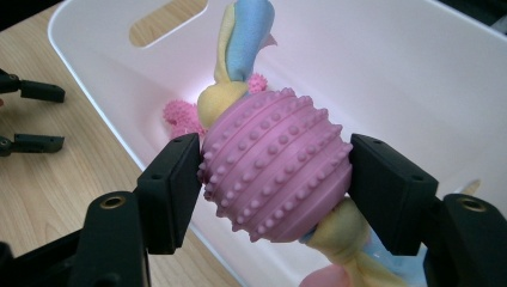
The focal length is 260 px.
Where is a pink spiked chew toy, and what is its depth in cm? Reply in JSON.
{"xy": [275, 171], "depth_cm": 7.8}
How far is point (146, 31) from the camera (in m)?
0.36
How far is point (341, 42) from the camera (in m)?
0.22
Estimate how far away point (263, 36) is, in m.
0.11
